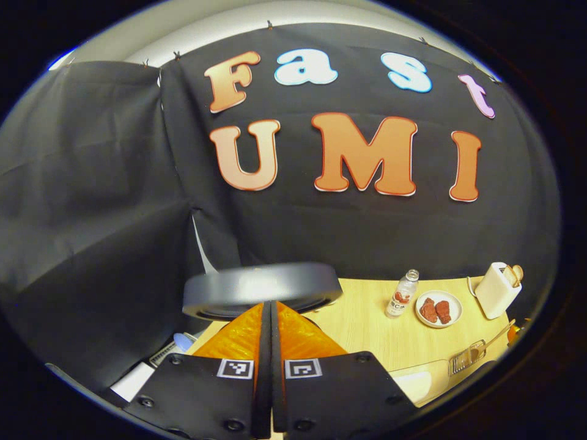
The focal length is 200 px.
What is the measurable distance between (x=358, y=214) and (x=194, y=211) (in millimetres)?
820

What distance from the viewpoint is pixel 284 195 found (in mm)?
737

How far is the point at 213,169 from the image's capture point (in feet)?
2.843

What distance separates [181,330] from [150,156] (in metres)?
1.168

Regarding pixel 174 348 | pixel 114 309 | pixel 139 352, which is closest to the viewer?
pixel 114 309

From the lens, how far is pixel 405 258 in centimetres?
66.8

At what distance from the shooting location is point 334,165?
2.026ft

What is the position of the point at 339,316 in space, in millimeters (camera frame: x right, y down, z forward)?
(154, 337, 529)

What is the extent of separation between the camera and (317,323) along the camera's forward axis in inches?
19.82

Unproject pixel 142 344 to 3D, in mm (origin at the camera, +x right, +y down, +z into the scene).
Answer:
(-726, 732, 564)

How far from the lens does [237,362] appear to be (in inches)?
2.38

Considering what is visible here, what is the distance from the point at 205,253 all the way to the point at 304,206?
0.724m

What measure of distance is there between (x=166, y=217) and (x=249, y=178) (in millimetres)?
437

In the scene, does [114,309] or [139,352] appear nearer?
[114,309]

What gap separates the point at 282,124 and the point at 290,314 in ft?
2.248

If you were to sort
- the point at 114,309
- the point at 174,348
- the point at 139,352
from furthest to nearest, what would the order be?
the point at 174,348
the point at 139,352
the point at 114,309

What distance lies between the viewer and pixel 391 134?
20.01 inches

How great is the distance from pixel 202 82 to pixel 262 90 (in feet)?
1.222

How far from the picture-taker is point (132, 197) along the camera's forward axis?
579 millimetres

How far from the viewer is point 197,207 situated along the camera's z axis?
95.5 cm

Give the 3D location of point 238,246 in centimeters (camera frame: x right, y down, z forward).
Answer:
(-30.5, 16.9, 104.4)

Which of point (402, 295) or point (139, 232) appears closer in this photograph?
point (402, 295)
